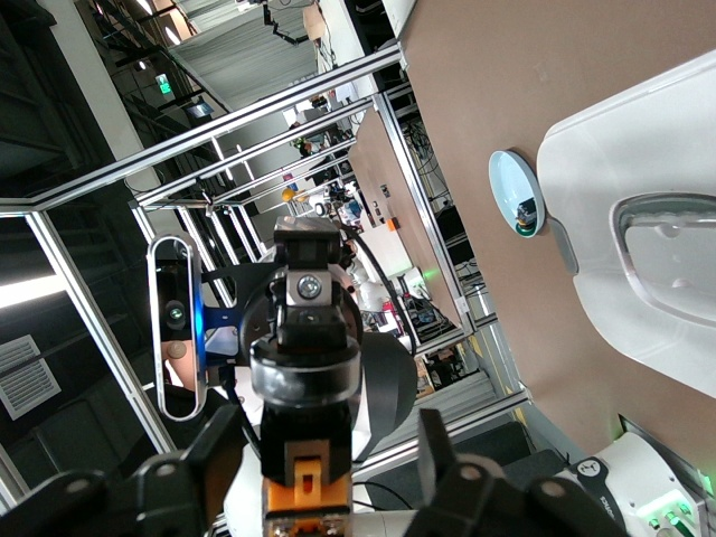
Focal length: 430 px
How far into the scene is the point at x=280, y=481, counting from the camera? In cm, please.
approx. 14 cm
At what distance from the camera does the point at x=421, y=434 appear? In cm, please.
approx. 14 cm
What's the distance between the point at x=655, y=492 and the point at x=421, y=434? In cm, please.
approx. 80 cm
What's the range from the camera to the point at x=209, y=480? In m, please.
approx. 0.13 m
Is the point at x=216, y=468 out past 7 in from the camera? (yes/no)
no
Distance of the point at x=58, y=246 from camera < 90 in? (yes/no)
yes
